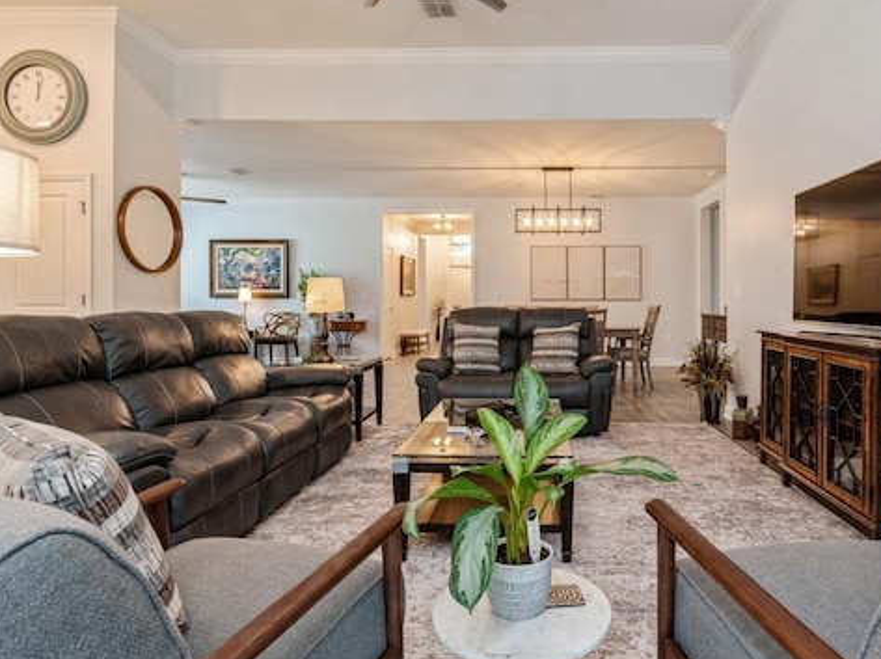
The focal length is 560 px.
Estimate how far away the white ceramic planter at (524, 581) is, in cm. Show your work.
Edge pixels: (501, 540), (501, 619)
True size ≈ 14.9 cm
Size in pixels = 619 - 540 = 79 px
Depth = focal length × true size / size in pixels = 560 × 14.9 / 79 = 105.6 cm
